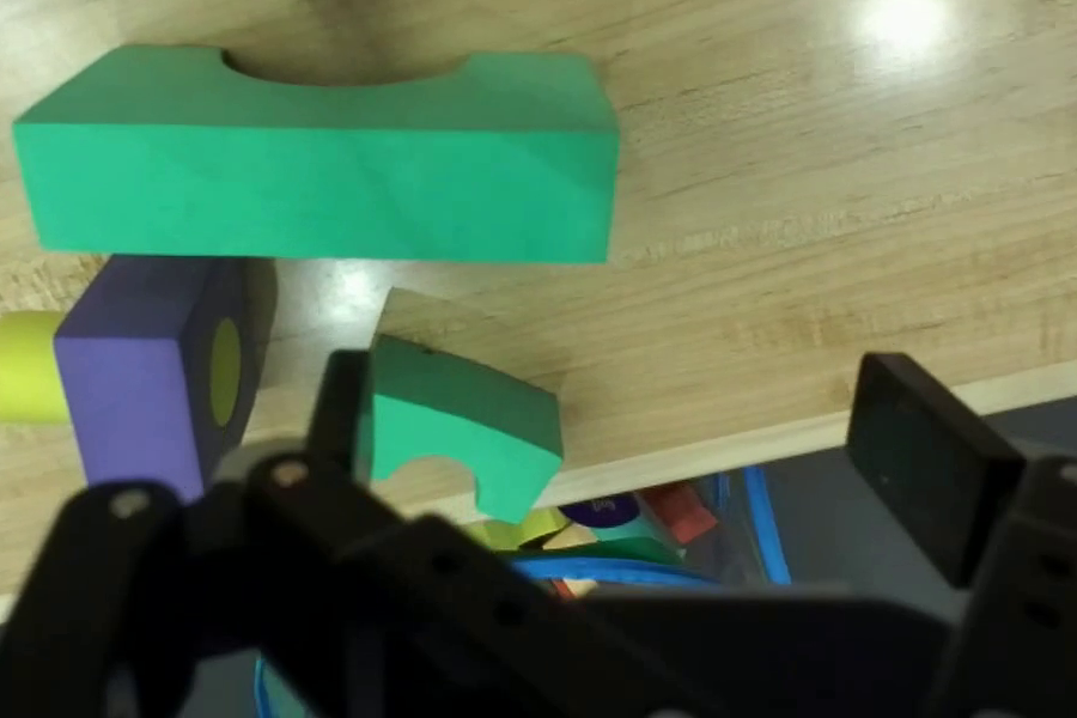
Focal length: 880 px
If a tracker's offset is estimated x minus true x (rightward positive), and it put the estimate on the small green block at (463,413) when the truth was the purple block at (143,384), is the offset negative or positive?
positive
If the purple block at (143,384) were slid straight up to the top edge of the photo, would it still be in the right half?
no
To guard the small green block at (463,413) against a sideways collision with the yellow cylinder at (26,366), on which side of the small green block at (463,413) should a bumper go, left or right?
left
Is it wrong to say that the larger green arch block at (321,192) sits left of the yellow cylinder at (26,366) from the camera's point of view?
yes
